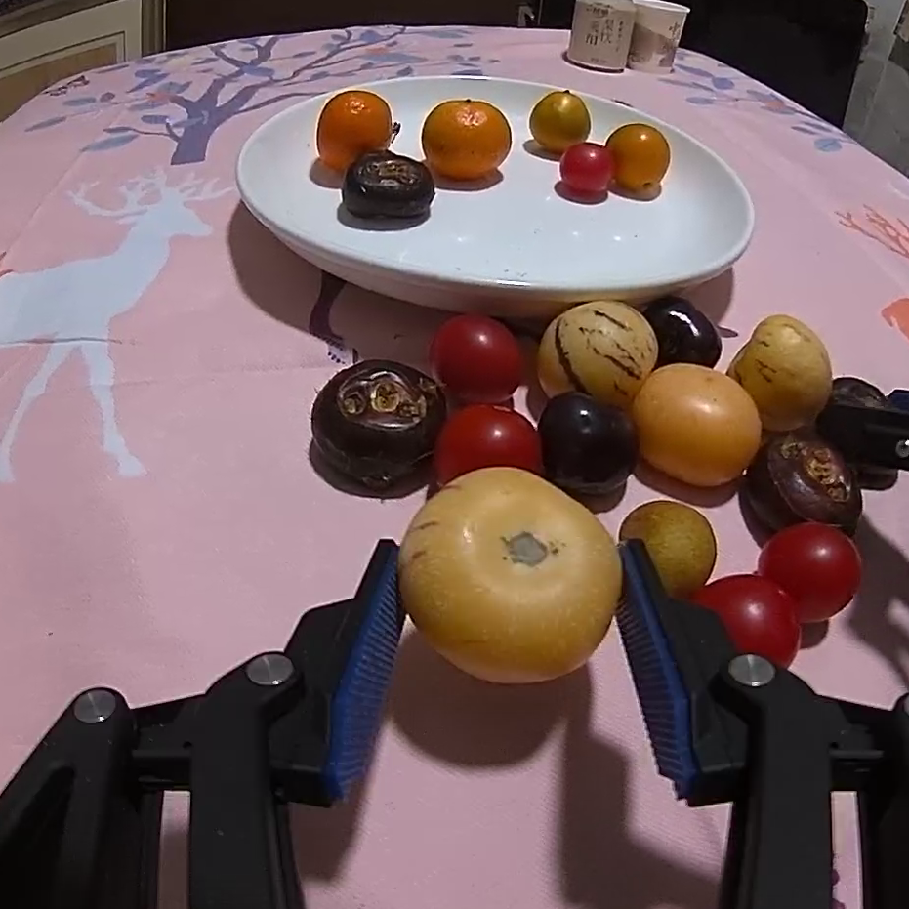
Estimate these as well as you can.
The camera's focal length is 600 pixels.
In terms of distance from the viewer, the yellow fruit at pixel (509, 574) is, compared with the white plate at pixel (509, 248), closer.
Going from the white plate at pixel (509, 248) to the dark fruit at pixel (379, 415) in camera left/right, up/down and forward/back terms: 3.7 cm left, 7.4 cm down and 9.5 cm back.
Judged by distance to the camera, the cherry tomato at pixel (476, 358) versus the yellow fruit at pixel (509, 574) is farther.
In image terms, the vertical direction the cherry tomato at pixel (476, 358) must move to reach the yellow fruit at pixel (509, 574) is down.
